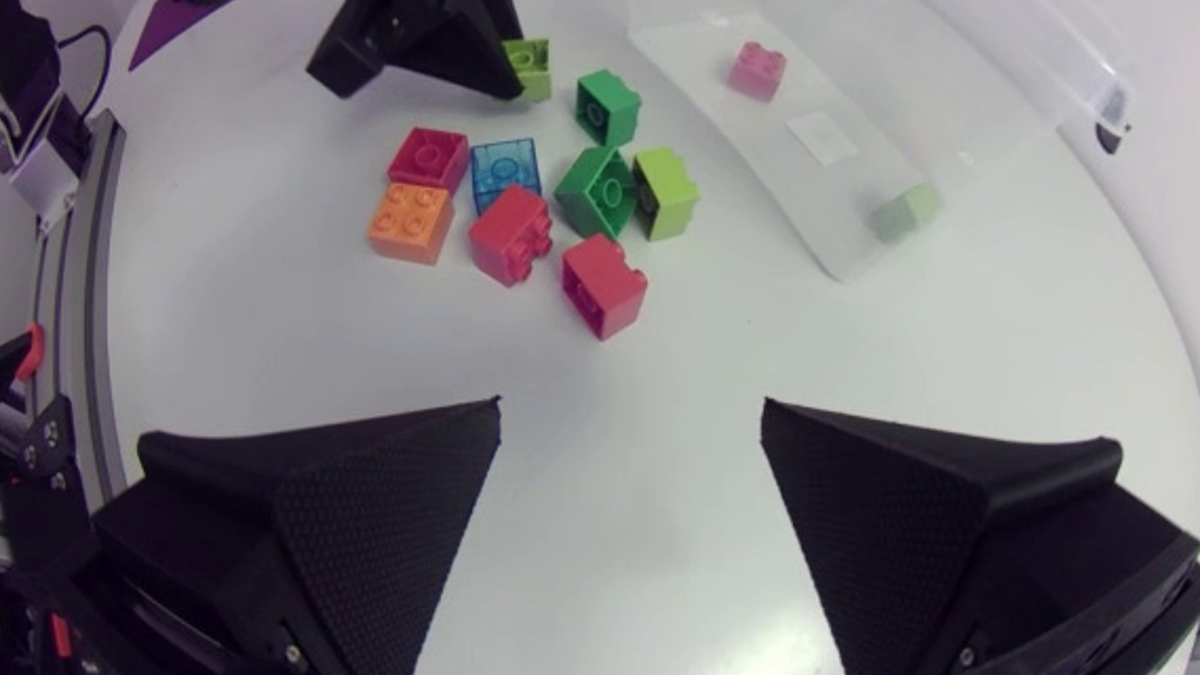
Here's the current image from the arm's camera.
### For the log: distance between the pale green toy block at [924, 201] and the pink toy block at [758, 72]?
Approximately 5 inches.

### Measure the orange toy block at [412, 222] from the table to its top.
I'd say 1 inch.

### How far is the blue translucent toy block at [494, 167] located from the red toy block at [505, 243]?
It comes to 2 inches.

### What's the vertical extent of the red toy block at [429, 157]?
It's 1 inch tall.

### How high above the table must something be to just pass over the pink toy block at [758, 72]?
It reaches 1 inch.

